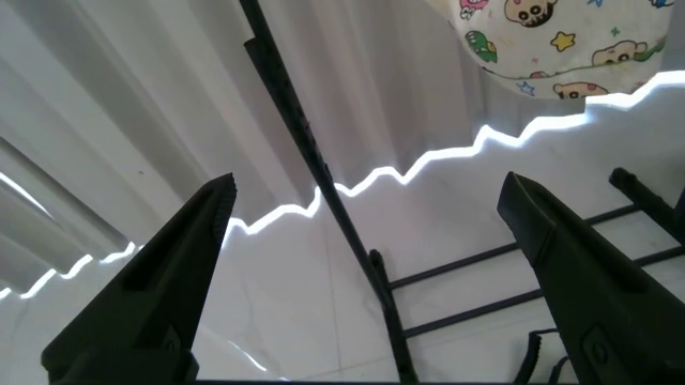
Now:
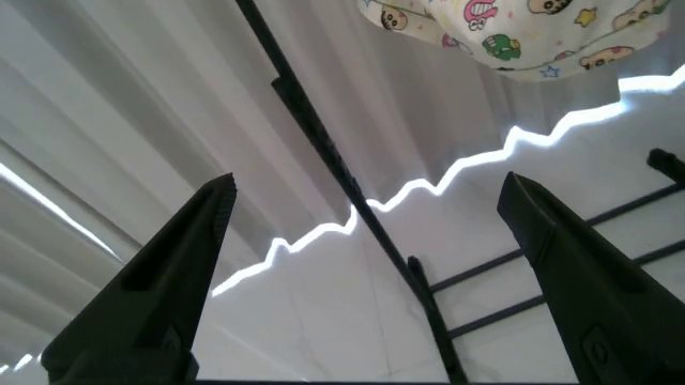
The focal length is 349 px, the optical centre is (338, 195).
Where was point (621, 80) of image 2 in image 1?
[588, 97]
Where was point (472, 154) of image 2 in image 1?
[442, 147]
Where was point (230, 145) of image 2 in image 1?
[189, 112]
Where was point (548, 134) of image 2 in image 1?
[517, 136]
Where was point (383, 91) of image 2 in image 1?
[362, 73]
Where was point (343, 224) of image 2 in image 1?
[305, 206]
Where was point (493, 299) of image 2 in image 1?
[451, 300]
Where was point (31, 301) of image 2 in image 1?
out of view
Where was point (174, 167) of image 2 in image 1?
[122, 128]
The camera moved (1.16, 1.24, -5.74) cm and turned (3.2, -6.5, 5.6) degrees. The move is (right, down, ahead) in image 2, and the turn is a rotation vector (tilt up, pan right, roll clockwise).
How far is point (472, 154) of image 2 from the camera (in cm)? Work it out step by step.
In image 1: (442, 147)
Lens distortion: small
Corrected for the turn = (442, 147) rotated by (-3.2, 6.5, -5.6) degrees = (481, 153)
Disparity in x = 481 - 472 = 9 px, too small to triangulate
Depth by eye ≈ 120.6 cm
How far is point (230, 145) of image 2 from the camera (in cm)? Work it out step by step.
In image 1: (189, 112)
Lens distortion: small
Corrected for the turn = (189, 112) rotated by (-3.2, 6.5, -5.6) degrees = (229, 148)
Disparity in y = 148 - 145 = 3 px, too small to triangulate
Depth by eye ≈ 111.0 cm
